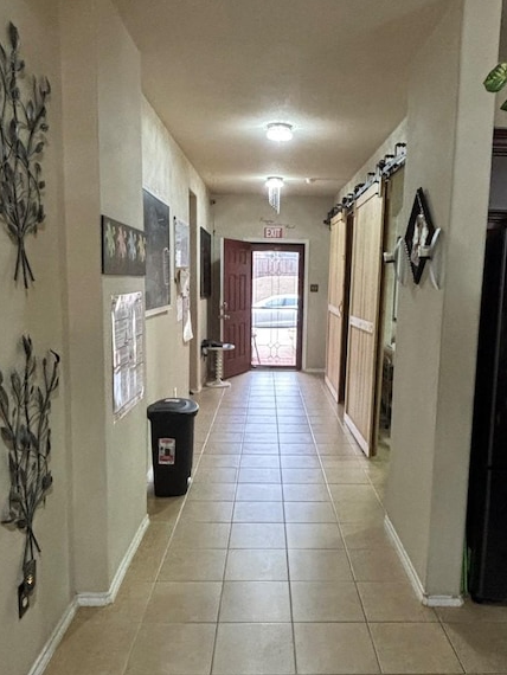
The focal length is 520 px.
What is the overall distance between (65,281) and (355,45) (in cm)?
178

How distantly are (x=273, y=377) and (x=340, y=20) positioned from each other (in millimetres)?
5780

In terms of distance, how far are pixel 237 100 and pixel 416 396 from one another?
2.26 meters

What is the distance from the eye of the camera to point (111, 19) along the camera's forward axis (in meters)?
2.32

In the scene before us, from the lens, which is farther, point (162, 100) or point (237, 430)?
point (237, 430)

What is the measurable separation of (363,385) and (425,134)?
8.26ft

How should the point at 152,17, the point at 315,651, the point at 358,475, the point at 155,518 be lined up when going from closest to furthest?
the point at 315,651 → the point at 152,17 → the point at 155,518 → the point at 358,475

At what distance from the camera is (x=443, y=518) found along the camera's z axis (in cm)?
227

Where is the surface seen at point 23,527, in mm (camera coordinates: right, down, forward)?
(-777, 648, 1810)

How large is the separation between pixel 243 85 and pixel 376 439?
9.16ft

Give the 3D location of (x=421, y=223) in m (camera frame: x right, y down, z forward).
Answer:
(0.81, -0.55, 2.51)

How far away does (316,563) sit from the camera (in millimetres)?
2680

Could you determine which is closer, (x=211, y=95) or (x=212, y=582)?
(x=212, y=582)

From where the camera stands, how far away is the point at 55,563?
2113 mm

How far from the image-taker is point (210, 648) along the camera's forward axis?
2.06 metres

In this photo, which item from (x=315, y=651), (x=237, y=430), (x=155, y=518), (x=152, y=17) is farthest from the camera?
(x=237, y=430)

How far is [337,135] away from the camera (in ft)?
14.3

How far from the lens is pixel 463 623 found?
2181mm

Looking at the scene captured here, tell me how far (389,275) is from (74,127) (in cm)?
296

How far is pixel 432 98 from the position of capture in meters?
2.42

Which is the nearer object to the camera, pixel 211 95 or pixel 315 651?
pixel 315 651

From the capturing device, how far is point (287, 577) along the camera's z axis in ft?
8.38

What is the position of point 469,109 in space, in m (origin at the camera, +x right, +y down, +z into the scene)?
(0.88, -0.92, 2.10)
